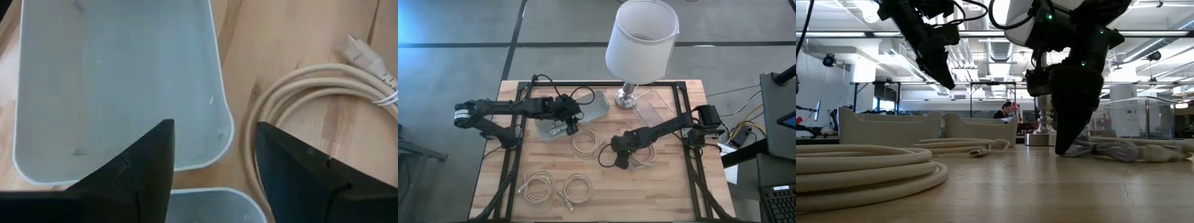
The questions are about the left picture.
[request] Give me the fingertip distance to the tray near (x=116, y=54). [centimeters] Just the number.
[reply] 19.2
